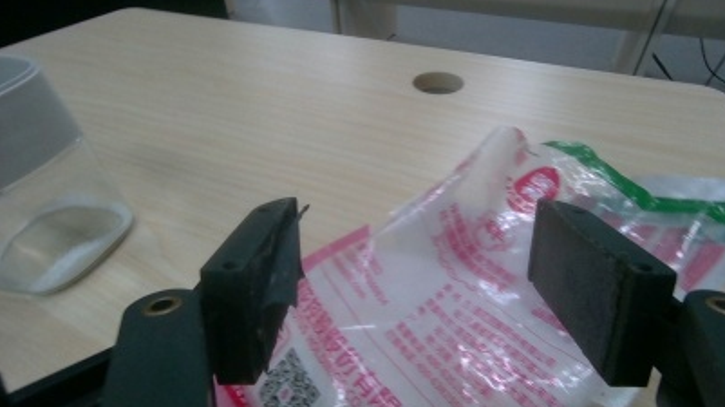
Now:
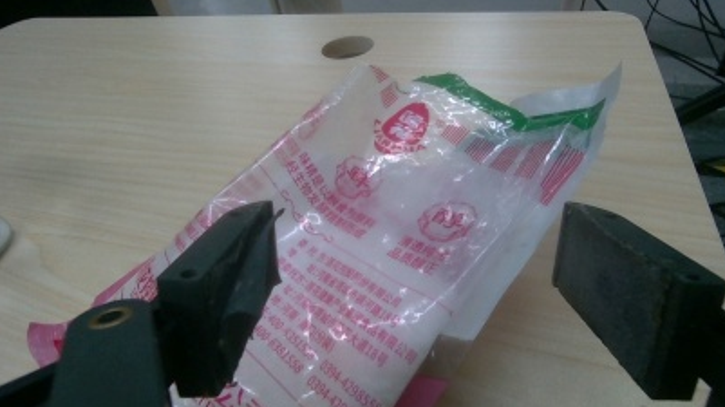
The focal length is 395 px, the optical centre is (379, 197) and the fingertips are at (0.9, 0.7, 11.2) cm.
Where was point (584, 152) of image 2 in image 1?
out of view
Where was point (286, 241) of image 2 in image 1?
[431, 282]
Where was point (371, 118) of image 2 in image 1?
[504, 175]
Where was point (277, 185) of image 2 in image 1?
[430, 230]
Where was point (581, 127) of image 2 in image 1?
[717, 220]
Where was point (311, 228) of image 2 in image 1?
[455, 275]
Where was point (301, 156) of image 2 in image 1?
[451, 205]
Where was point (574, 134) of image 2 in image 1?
[708, 225]
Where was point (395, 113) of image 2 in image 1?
[526, 173]
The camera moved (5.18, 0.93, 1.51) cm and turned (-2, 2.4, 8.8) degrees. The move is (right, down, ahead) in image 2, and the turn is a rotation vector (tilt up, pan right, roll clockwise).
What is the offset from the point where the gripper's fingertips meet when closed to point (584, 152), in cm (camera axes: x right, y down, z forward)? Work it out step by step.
Same point in image 1: out of view, so can't triangulate
Estimated depth: about 13.4 cm
Right of the camera = (x - centre x) * depth / focal length = (584 - 379) * 13.4 / 395 = 7.0 cm
Down from the camera = (y - centre y) * depth / focal length = (152 - 197) * 13.4 / 395 = -1.5 cm
Offset = (right, down, depth) - fingertips = (7.0, -1.5, 13.4) - (0.9, 0.7, 11.2) = (6.1, -2.2, 2.2) cm
Would the fingertips close on that exact spot? no
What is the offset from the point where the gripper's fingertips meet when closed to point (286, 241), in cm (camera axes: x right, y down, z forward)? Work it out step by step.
Same point in image 1: (431, 282)
Lens distortion: small
Without the rotation = (431, 282) rotated by (2, -2.4, -8.8) degrees = (425, 260)
Shift in x = 425 - 286 = 139 px
Pixels from centre = 425 - 379 = 46 px
Depth = (focal length * move right - pixels from centre * move ahead) / shift = (395 * 5.18 - 46 * 1.51) / 139 = (2046.1 - 69.46) / 139 = 1976.64 / 139 = 14.2 cm
Right of the camera = (x - centre x) * depth / focal length = (286 - 379) * 14.2 / 395 = -3.3 cm
Down from the camera = (y - centre y) * depth / focal length = (241 - 197) * 14.2 / 395 = 1.6 cm
Offset = (right, down, depth) - fingertips = (-3.3, 1.6, 14.2) - (0.9, 0.7, 11.2) = (-4.2, 0.9, 3.0) cm
Would the fingertips close on that exact spot? no
